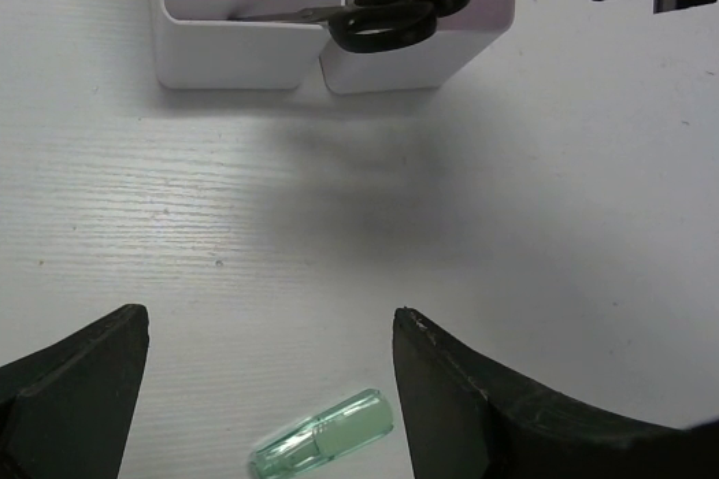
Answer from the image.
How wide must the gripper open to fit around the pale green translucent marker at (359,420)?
about 2.4cm
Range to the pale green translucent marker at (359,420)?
about 30.8cm
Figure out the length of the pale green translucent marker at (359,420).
about 8.7cm
